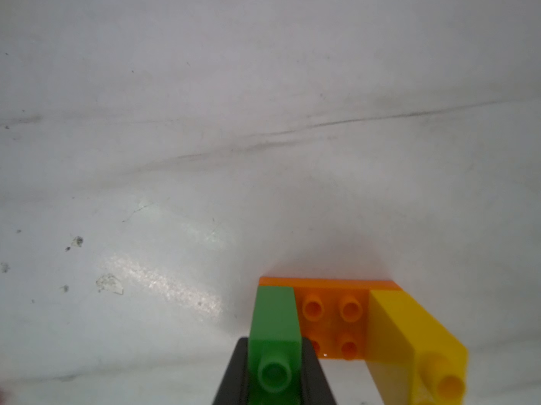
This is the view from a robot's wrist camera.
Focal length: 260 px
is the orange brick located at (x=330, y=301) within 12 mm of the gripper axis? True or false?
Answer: False.
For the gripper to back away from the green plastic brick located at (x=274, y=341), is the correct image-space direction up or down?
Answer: Down.
